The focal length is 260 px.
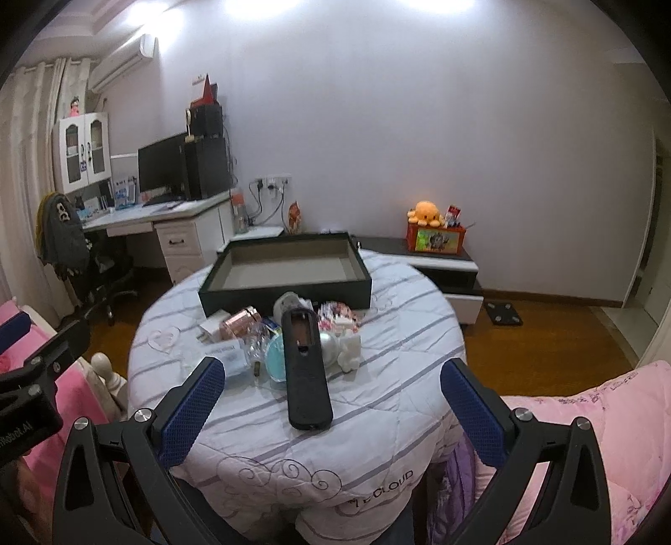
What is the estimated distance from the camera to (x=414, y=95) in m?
1.140

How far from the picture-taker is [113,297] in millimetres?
1559

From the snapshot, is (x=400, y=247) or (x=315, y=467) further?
(x=400, y=247)

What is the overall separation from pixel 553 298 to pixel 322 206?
203.2 cm

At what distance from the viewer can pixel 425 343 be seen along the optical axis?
346mm

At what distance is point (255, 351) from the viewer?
315 mm

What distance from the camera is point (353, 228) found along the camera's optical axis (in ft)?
5.350

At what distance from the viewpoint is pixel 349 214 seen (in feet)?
5.206

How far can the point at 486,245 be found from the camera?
1528 mm

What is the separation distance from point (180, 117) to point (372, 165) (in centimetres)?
144.0

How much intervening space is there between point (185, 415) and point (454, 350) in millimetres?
351

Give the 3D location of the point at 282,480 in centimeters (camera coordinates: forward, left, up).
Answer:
(19.5, 4.6, -18.5)

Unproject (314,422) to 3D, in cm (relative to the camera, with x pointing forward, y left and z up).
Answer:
(23.0, 1.6, -13.2)

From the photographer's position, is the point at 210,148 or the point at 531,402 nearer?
the point at 531,402

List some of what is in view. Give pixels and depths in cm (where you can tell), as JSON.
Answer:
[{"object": "low cabinet", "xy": [440, 260], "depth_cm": 130.8}, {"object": "long black remote-like case", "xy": [305, 369], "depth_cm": 26.8}, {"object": "dark shallow box", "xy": [289, 268], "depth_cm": 55.8}, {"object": "white figurine", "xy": [350, 350], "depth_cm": 29.5}, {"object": "pink quilt", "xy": [633, 433]}, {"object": "white charger", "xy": [213, 328], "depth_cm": 35.5}]

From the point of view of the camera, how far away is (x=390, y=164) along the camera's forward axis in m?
1.387

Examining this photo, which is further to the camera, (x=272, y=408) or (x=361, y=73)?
(x=361, y=73)

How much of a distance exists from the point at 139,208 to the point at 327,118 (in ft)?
4.803
